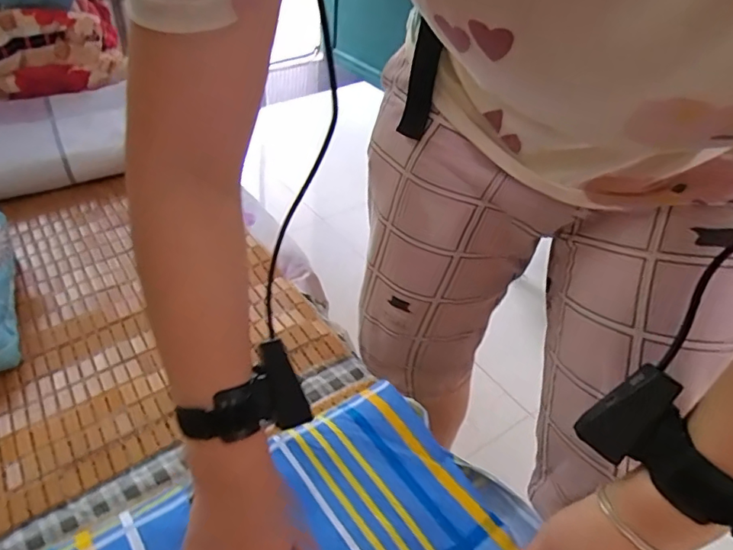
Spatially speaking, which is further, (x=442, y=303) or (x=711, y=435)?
(x=442, y=303)

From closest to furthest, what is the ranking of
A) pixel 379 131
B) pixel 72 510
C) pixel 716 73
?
pixel 716 73
pixel 72 510
pixel 379 131

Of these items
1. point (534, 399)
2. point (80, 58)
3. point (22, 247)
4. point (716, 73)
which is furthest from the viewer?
point (534, 399)

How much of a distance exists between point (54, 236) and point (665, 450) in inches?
30.46

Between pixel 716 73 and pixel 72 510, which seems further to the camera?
pixel 72 510

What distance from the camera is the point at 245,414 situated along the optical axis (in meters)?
0.359

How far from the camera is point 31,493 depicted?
1.503 ft

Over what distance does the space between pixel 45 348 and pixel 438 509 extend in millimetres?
478

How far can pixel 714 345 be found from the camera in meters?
0.436

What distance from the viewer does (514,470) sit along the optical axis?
1048mm

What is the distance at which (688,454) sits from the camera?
357 millimetres

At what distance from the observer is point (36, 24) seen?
2.889 feet

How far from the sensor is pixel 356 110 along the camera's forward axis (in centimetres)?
187.1

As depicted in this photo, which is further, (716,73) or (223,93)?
(223,93)

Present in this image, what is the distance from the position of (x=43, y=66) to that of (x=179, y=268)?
0.876m

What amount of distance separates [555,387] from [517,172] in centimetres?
21.8

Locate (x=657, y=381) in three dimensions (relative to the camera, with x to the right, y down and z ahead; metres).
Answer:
(0.190, 0.070, 0.377)

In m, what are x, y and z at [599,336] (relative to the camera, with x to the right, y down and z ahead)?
(0.202, 0.053, 0.491)

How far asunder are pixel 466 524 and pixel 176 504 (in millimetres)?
250

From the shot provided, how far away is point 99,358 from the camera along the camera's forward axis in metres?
0.583

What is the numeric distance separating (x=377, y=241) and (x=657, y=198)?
10.66 inches

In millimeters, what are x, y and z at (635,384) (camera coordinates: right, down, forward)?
(180, 74, 383)

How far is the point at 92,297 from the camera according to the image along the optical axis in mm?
647
